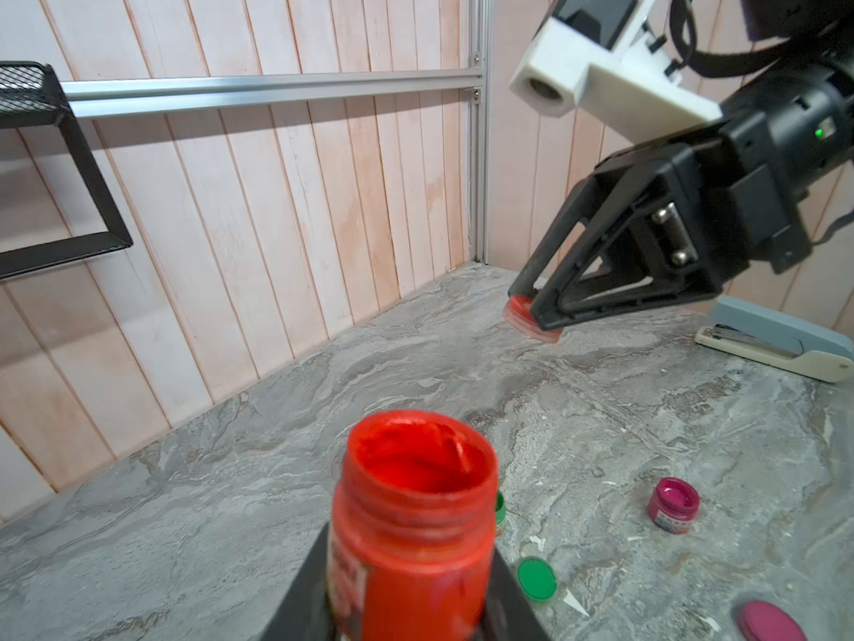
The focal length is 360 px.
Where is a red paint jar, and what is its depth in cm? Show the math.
Position in the image: (675, 497)
Edges: (663, 528), (686, 482)
Span in the image = sqrt((686 - 663)**2 + (528 - 482)**2) = 51 px
Actual span ~ 4.2 cm
Distance from the camera = focal length * actual span / span in the image = 360 * 4.2 / 51 = 29.6 cm
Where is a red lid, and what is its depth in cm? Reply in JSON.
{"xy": [764, 622], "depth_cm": 24.9}
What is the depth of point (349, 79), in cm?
53.1
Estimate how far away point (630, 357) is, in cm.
51.1
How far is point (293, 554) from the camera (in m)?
0.336
